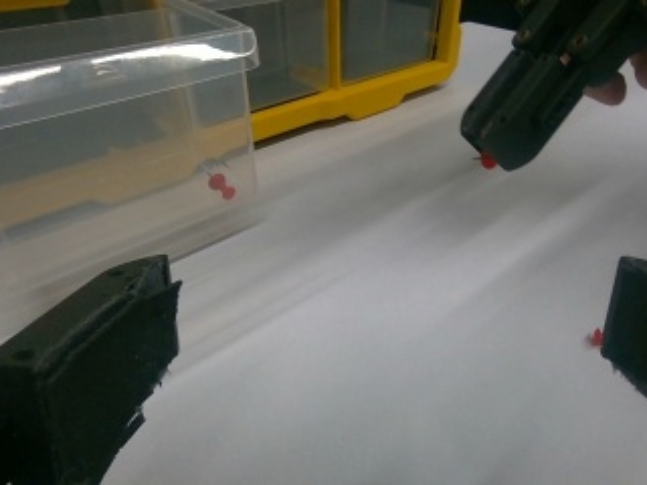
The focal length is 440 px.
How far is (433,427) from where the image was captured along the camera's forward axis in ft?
0.505

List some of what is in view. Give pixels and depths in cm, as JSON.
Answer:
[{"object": "red pin", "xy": [221, 184], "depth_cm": 21.4}]

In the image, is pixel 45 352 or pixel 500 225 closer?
pixel 45 352

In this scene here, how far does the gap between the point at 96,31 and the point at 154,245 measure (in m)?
0.104

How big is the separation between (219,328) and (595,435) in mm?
151

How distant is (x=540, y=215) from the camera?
0.250 m

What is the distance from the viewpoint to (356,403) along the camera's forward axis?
163 mm

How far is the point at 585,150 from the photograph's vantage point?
1.015 feet

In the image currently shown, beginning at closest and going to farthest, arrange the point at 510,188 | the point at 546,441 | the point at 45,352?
1. the point at 45,352
2. the point at 546,441
3. the point at 510,188

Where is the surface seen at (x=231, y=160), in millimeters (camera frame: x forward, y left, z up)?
(209, 43, 38)

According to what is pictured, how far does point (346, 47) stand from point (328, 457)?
286mm

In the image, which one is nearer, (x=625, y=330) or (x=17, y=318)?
(x=625, y=330)

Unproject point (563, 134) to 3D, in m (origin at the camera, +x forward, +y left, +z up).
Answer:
(0.329, -0.186, 0.084)

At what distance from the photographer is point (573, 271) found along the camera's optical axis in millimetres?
213

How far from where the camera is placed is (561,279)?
208 millimetres

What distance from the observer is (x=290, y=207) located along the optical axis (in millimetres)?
263

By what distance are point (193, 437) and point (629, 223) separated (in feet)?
0.823

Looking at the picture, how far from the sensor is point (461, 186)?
275 millimetres
